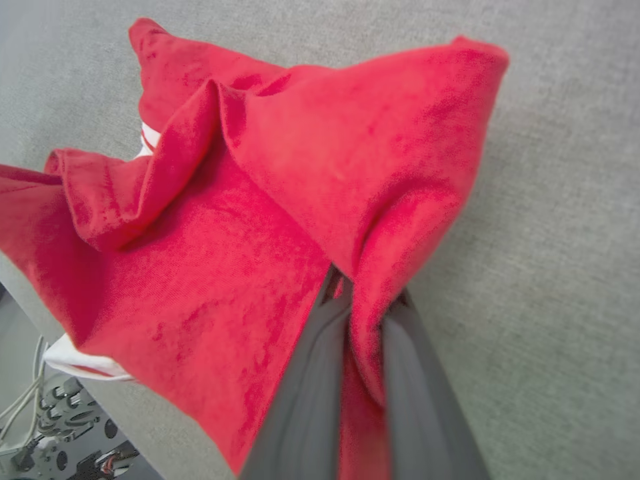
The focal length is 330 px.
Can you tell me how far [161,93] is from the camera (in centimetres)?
18.4

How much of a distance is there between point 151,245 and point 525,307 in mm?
170

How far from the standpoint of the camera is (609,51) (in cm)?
11.7

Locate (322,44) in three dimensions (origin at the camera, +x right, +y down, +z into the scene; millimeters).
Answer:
(1, -109, 179)

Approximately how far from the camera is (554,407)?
0.101 metres

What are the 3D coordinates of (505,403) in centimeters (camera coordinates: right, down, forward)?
(6.5, 5.8, 10.8)

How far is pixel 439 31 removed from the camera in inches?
5.94

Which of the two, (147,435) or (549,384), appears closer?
(549,384)

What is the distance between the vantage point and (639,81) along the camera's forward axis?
0.359 feet

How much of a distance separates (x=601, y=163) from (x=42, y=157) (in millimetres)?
363

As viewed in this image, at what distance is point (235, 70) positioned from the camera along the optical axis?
6.69 inches

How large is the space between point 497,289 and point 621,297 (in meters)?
0.040

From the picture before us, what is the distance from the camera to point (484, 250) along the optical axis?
0.120 metres

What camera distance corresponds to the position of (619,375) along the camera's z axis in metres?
0.094

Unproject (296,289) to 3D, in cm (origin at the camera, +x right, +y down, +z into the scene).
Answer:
(-1.0, 2.0, 13.7)

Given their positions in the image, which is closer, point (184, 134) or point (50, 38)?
point (184, 134)

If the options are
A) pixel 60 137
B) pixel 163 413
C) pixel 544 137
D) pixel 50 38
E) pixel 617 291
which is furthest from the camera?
pixel 50 38

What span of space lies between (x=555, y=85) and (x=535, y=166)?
1.49 inches

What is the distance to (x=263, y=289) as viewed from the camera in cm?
14.3

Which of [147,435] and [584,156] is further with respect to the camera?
[147,435]

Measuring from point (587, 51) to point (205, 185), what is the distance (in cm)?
18.2

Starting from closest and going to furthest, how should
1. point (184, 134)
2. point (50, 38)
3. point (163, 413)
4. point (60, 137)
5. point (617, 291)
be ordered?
point (617, 291) → point (184, 134) → point (163, 413) → point (60, 137) → point (50, 38)

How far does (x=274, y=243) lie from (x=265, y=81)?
0.264ft
